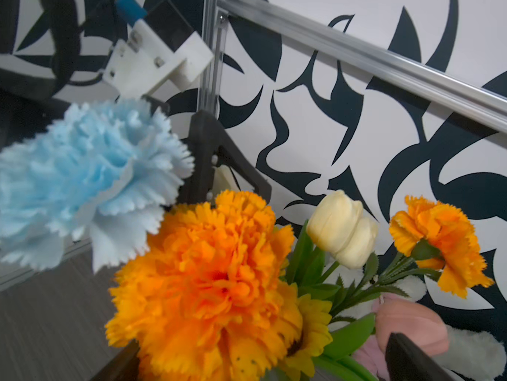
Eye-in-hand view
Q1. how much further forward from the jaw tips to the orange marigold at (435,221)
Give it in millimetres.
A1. I'd say 88 mm.

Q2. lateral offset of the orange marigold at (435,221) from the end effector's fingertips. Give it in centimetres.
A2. About 10.5 cm to the right.

